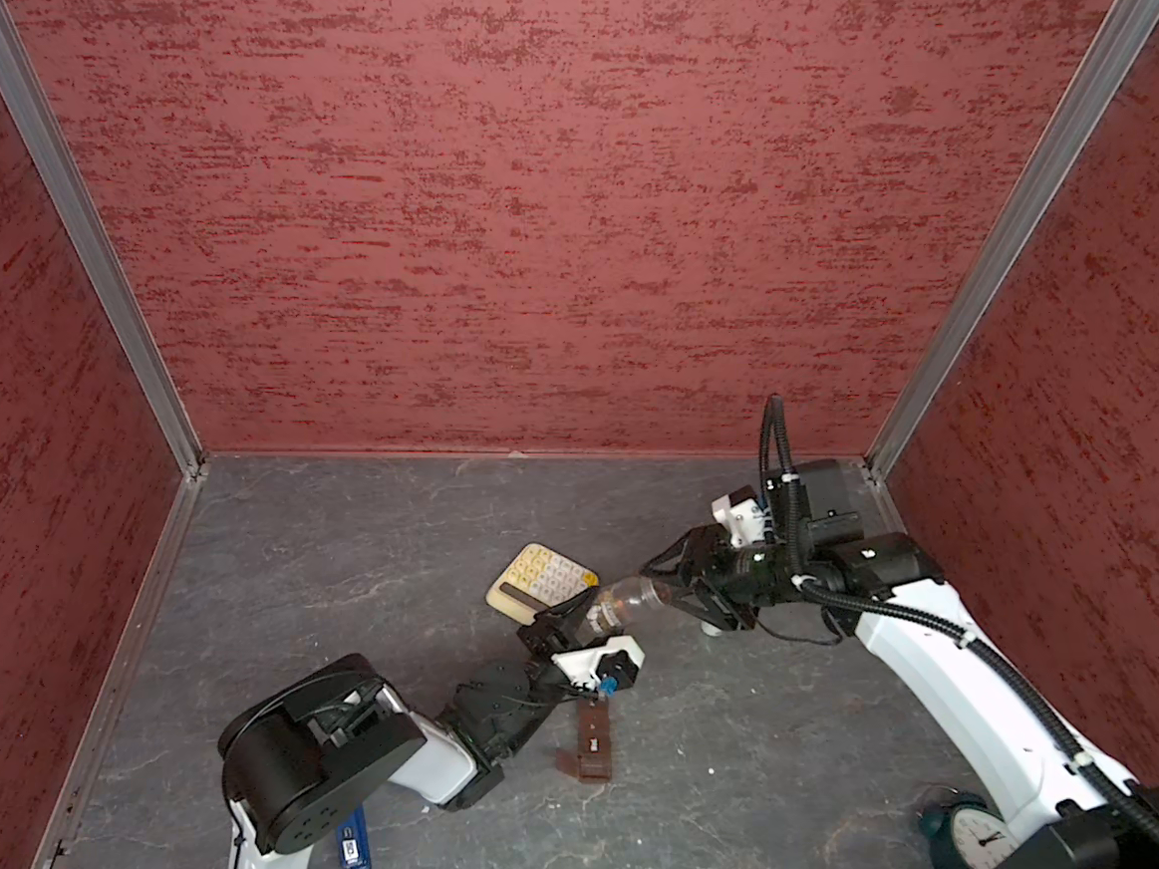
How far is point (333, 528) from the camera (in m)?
1.15
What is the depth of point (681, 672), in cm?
98.4
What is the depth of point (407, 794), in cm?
88.0
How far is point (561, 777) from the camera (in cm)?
88.6
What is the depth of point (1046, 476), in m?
0.89
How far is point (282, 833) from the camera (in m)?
0.48
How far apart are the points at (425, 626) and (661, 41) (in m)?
0.77
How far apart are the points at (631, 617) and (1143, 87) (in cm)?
78.4
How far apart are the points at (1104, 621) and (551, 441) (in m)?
0.78
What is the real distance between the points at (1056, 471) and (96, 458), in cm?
125.2
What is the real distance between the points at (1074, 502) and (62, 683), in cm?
126.6
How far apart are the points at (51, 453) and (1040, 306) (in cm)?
125.4
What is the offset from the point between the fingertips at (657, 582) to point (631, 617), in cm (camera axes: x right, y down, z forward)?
-2.9, 3.9, 0.0
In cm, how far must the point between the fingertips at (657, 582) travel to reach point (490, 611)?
31.4
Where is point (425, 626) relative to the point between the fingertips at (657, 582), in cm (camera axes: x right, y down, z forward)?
-28.3, 8.1, 23.5
